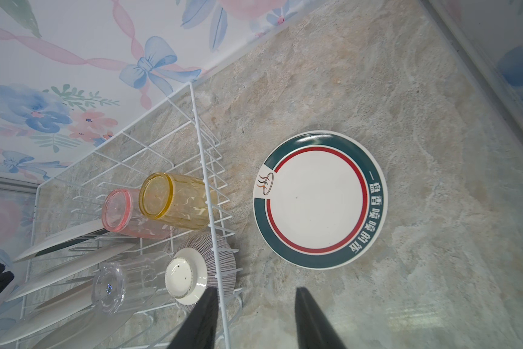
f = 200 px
fingers to the green-rimmed plate seen at (320, 199) forward along the gripper's pointing direction = 18.1cm
the pink tumbler distance from fingertips = 28.7cm
the green-rimmed plate seen at (320, 199) lateral side relative to the gripper = Right
L/R of the white plate seen at (66, 269) w.r.t. gripper = Left
